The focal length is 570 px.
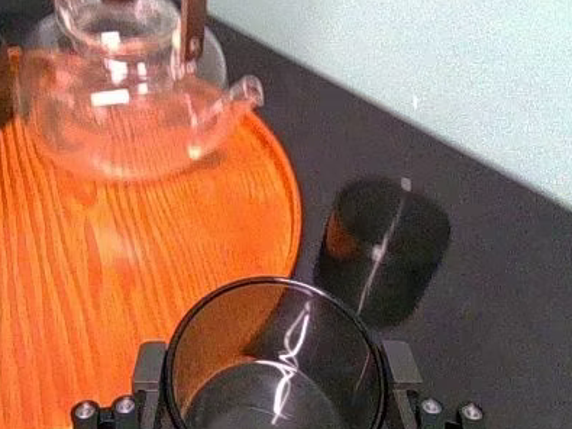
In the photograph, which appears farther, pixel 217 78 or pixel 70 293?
pixel 217 78

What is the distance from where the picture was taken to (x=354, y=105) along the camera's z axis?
0.507 meters

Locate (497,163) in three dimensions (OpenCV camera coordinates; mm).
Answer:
(171, -42, 470)

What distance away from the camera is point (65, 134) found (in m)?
0.345

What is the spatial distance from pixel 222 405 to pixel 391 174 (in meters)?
0.278

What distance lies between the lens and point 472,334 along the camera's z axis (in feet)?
1.113

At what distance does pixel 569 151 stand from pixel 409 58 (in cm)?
14.4

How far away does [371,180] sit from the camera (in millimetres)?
329

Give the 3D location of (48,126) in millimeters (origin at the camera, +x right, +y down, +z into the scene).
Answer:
(-150, -55, 349)

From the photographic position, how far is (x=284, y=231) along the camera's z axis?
1.213 ft

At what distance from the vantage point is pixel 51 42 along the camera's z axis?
1.157 feet

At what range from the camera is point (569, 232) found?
0.419 metres

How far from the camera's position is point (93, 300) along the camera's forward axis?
1.015 feet

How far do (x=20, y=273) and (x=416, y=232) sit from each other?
229 mm

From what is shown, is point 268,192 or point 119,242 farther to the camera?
point 268,192

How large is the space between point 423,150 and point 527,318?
166 mm

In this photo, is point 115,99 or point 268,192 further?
point 268,192
